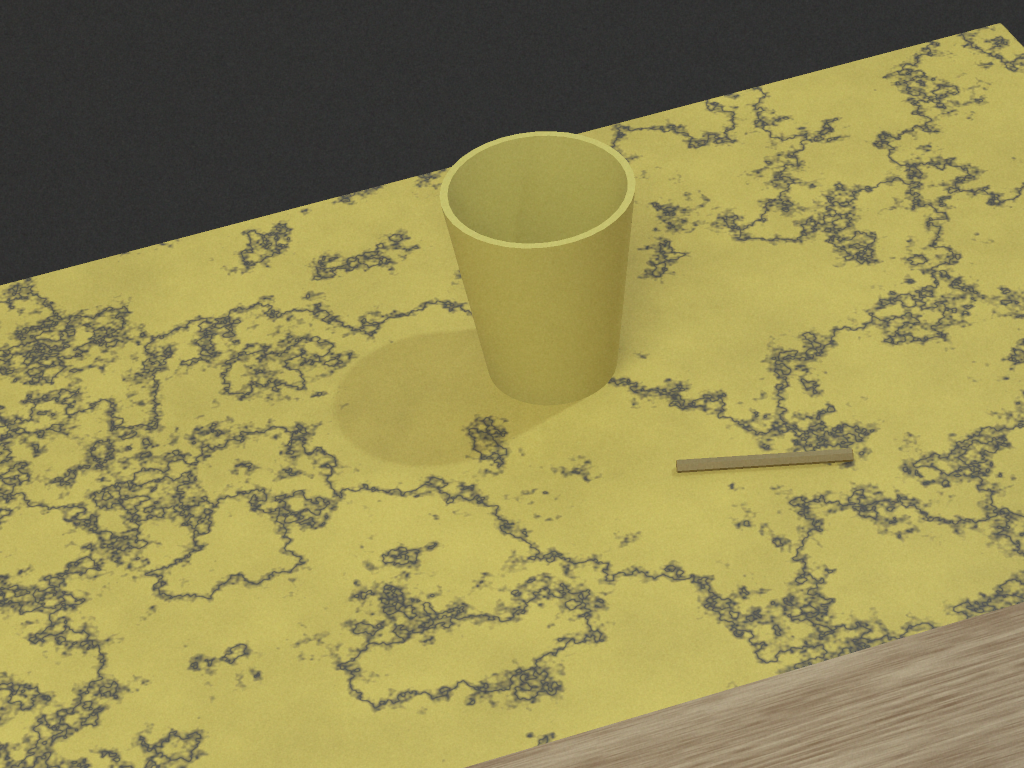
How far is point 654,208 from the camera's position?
1.087 m

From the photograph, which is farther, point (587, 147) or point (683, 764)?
point (587, 147)

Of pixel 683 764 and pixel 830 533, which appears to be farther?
pixel 830 533

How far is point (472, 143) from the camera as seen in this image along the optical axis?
2.750m

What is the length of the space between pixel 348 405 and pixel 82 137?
1.885 metres

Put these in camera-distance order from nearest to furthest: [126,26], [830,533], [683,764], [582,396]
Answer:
[683,764] < [830,533] < [582,396] < [126,26]

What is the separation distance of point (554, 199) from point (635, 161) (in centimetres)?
12.5

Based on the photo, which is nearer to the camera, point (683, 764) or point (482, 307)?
point (683, 764)

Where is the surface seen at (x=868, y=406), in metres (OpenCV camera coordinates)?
(0.140, 0.009, 0.979)

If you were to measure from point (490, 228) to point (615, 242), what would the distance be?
0.229 feet

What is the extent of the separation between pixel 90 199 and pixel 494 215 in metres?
1.795

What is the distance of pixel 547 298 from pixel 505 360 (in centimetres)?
4.4

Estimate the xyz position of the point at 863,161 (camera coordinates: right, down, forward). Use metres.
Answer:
(0.155, -0.098, 1.101)

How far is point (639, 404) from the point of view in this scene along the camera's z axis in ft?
3.248

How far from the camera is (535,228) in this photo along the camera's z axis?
1.005 meters

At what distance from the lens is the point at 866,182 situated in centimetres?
108.9

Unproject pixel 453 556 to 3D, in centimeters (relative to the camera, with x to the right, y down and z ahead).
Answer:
(-2.2, 6.5, 93.3)

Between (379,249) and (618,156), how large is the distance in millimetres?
152

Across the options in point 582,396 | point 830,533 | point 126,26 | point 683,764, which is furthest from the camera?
point 126,26

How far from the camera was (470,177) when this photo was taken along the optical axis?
97.8 centimetres

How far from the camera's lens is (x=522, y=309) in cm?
95.4

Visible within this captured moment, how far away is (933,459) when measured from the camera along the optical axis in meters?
0.953

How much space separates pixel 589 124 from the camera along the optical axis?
276.0cm
